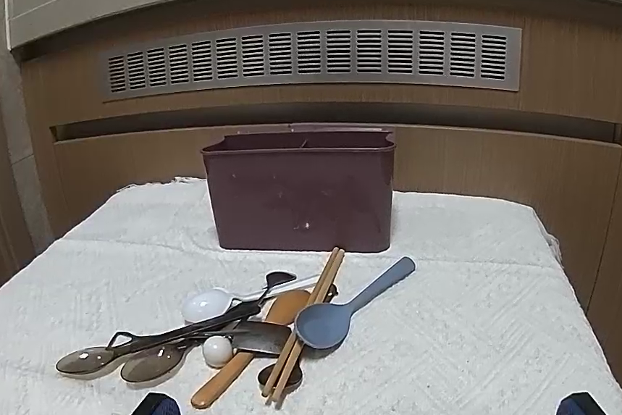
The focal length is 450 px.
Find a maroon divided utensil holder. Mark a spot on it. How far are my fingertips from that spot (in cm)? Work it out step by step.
Where the fingertips would meet: pixel (371, 387), depth ~ 12.9 cm
Maroon divided utensil holder: pixel (303, 198), depth ~ 41.6 cm
Ahead = object depth - fingertip depth = 41.6 - 12.9 = 28.7 cm
Right of the fingertips ~ -6.2 cm
Down from the fingertips ~ -9.9 cm
Straight-line distance = sqrt(ahead**2 + right**2 + down**2) = sqrt(28.7**2 + (-6.2)**2 + (-9.9)**2) = 31.0 cm
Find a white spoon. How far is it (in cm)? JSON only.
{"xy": [206, 304], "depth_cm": 33.6}
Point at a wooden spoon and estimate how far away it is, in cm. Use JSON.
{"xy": [241, 368], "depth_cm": 29.3}
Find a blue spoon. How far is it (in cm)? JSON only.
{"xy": [331, 321], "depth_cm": 32.9}
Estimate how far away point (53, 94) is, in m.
0.571
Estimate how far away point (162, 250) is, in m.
0.445
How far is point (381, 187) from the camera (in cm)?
40.8
